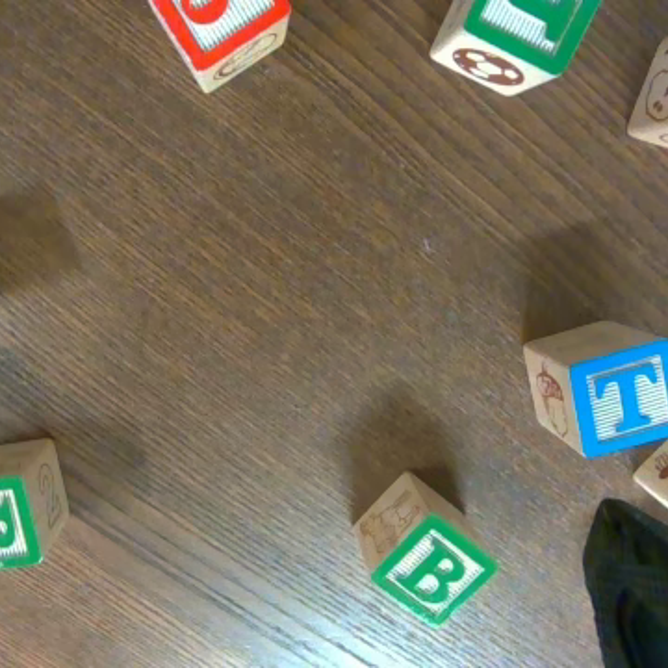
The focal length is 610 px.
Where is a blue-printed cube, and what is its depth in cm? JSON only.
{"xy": [605, 386], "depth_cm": 17.6}
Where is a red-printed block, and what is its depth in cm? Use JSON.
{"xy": [225, 30], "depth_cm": 15.6}
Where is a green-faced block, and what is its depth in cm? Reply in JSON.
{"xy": [427, 563], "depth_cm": 18.7}
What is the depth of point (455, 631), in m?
0.227
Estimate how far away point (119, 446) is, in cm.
21.2
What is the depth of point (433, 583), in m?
0.189
